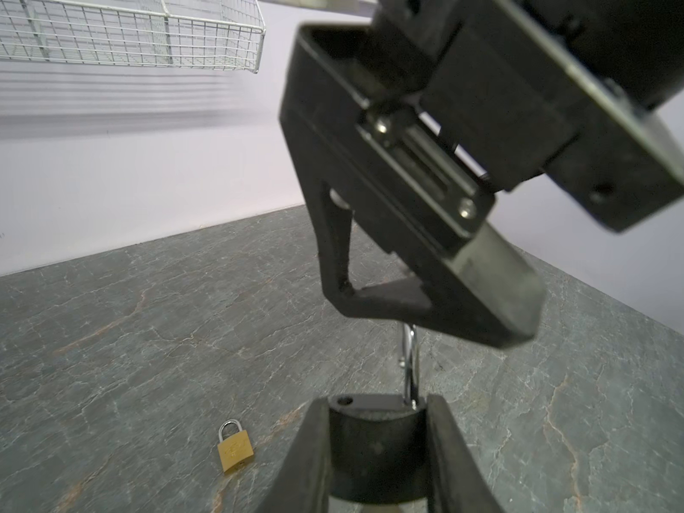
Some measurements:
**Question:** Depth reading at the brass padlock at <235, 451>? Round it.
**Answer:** Somewhere near 10 in.

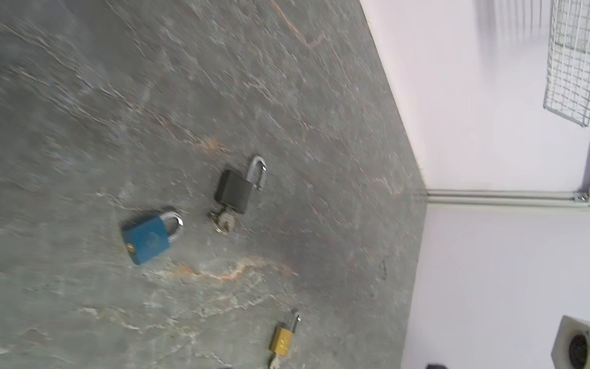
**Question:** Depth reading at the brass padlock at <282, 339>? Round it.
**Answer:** Somewhere near 14 in.

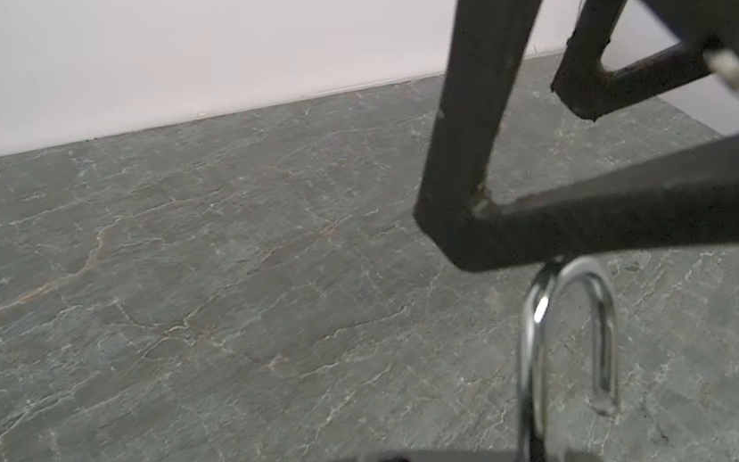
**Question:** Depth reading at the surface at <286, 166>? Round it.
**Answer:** Somewhere near 22 in.

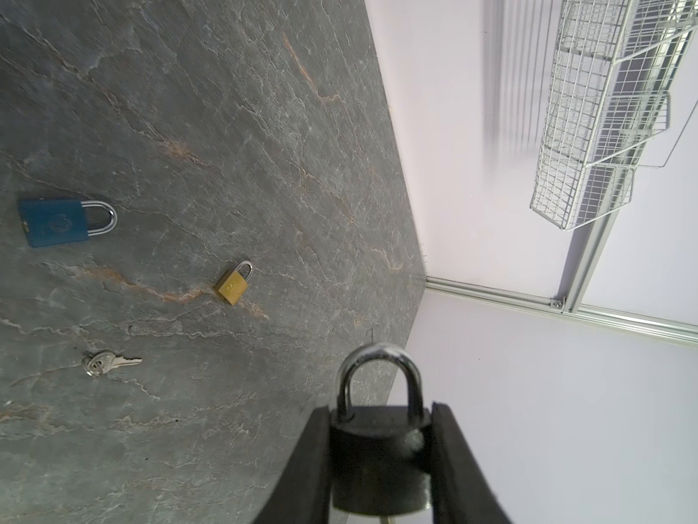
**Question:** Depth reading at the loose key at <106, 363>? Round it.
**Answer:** Somewhere near 9 in.

